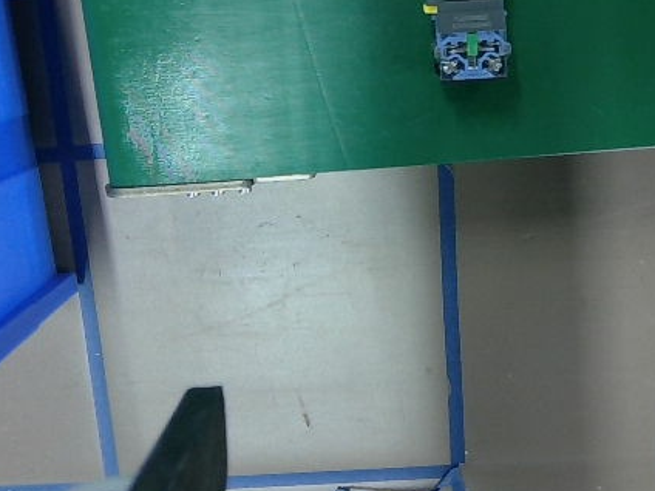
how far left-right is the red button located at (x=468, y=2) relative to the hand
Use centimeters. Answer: right: 2.3
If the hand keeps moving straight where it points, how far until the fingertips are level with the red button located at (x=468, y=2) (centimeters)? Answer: 20.8
